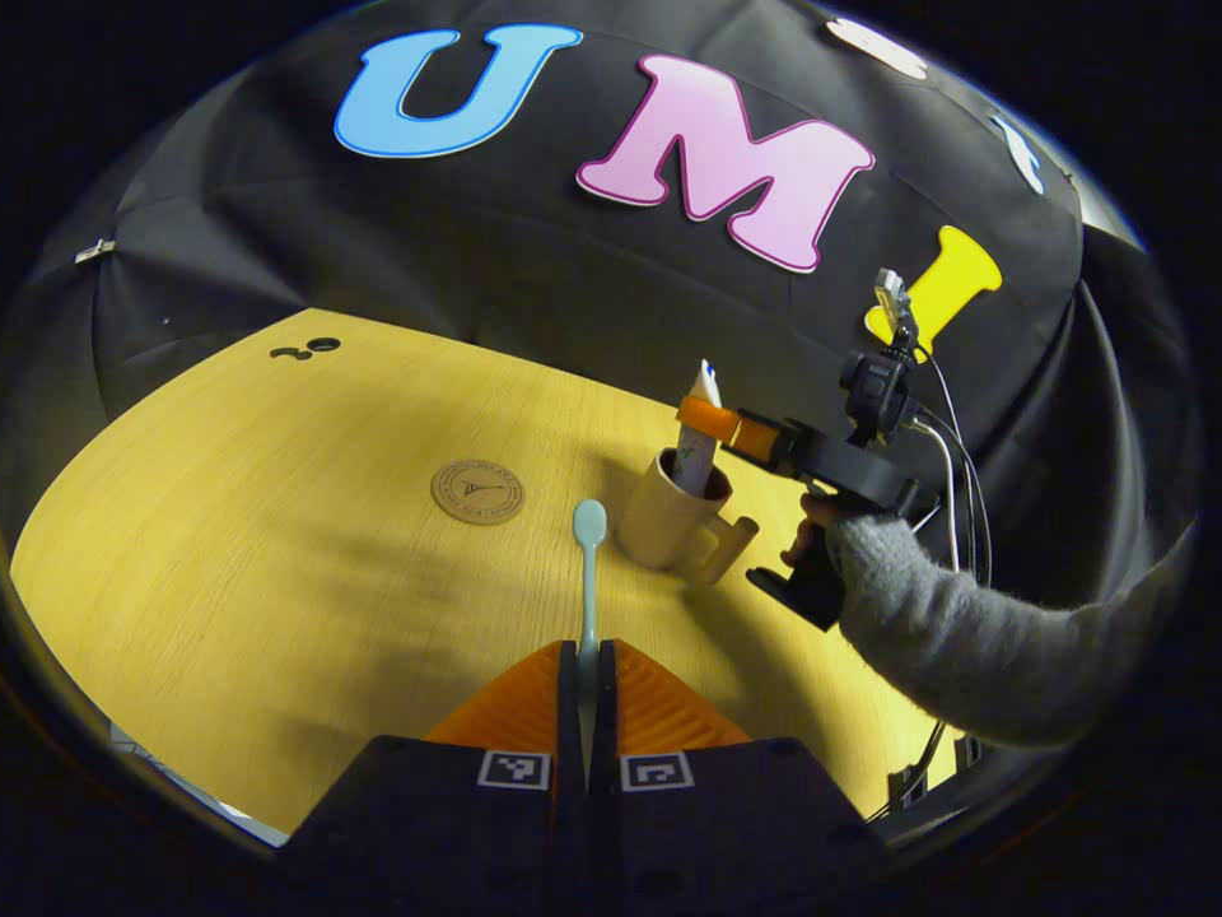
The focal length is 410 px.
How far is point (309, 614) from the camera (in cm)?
22.7
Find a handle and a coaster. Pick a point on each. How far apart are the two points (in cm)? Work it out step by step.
Handle: pixel (737, 533), depth ≈ 32.7 cm
Coaster: pixel (476, 488), depth ≈ 39.6 cm
Difference in the image plane ≈ 24.3 cm
Depth difference = 39.6 − 32.7 = 6.9 cm
Distance = √(difference in the image plane² + depth difference²) = √(24.3² + 6.9²) = 25.3 cm
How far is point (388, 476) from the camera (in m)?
0.366
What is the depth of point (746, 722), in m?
0.264
